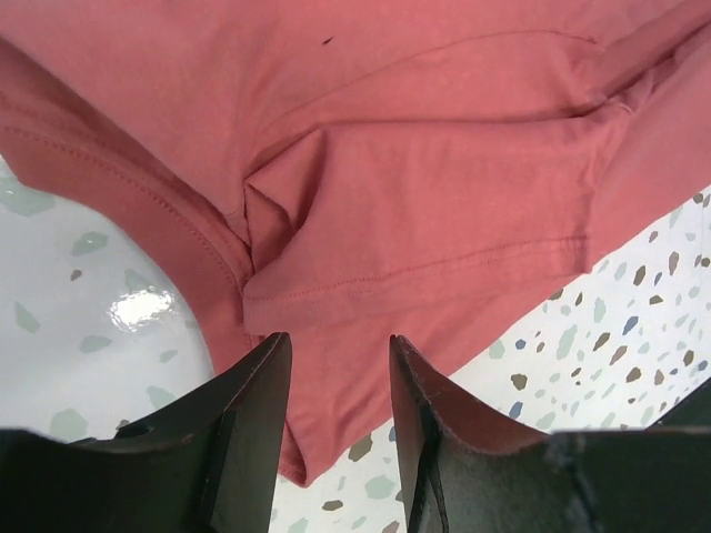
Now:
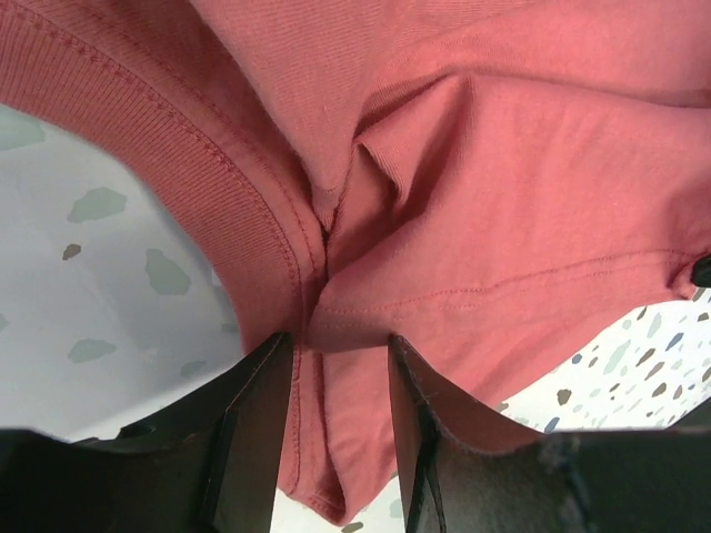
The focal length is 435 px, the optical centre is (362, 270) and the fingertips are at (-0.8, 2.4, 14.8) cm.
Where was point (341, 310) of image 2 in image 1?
[263, 299]
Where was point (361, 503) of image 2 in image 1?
[320, 467]
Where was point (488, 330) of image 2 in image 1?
[398, 312]
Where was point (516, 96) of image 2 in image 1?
[364, 135]
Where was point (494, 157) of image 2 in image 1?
[357, 179]
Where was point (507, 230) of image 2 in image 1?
[388, 231]
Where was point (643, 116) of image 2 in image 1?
[483, 134]
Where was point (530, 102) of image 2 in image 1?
[378, 138]
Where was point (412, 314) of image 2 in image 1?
[321, 300]
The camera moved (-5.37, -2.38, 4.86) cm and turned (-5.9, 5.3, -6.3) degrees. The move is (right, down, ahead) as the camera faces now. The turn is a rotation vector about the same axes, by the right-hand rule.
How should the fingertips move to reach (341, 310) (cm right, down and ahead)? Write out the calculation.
Same point in image 1: (263, 299)
Lens distortion: small
Corrected for the turn = (263, 299) rotated by (5.9, -5.3, 6.3) degrees = (220, 241)
Shift in x = 220 - 341 = -121 px
Pixels from centre = 220 - 362 = -142 px
Depth = (focal length · move right - pixels from centre · move ahead) / shift = (435 · (-5.37) - (-142) · 4.86) / (-121) = (-2335.95 - (-690.12)) / (-121) = -1645.83 / (-121) = 13.6 cm
Right of the camera = (x - centre x) · depth / focal length = (341 - 362) · 13.6 / 435 = -0.7 cm
Down from the camera = (y - centre y) · depth / focal length = (310 - 270) · 13.6 / 435 = 1.3 cm
From the fingertips = (right, down, depth) - fingertips = (-0.7, 1.3, 13.6) - (-0.8, 2.4, 14.8) = (0.1, -1.1, -1.2) cm
Between the fingers? maybe
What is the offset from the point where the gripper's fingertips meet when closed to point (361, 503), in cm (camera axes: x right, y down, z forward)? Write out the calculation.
Same point in image 1: (320, 467)
Lens distortion: small
Corrected for the turn = (320, 467) rotated by (5.9, -5.3, 6.3) degrees = (263, 410)
Shift in x = 263 - 361 = -98 px
Pixels from centre = 263 - 362 = -99 px
Depth = (focal length · move right - pixels from centre · move ahead) / shift = (435 · (-5.37) - (-99) · 4.86) / (-98) = (-2335.95 - (-481.14)) / (-98) = -1854.81 / (-98) = 18.9 cm
Right of the camera = (x - centre x) · depth / focal length = (361 - 362) · 18.9 / 435 = 0.0 cm
Down from the camera = (y - centre y) · depth / focal length = (503 - 270) · 18.9 / 435 = 10.1 cm
From the fingertips = (right, down, depth) - fingertips = (0.0, 10.1, 18.9) - (-0.8, 2.4, 14.8) = (0.8, 7.7, 4.1) cm
Between the fingers? no
